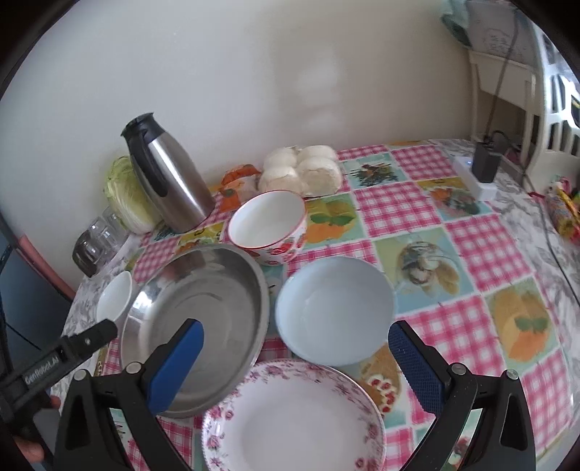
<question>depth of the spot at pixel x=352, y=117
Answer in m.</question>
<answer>About 0.47 meters from the camera.</answer>
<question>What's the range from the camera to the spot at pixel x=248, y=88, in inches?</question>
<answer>Depth: 16 inches.</answer>
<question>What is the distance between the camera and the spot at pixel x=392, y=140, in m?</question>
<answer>0.50 meters, roughly.</answer>
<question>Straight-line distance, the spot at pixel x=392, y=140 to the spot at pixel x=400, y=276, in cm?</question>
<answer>I get 44 centimeters.</answer>
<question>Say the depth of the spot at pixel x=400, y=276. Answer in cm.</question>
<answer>Approximately 26 centimeters.</answer>
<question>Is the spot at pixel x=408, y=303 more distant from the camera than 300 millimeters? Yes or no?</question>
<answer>no</answer>
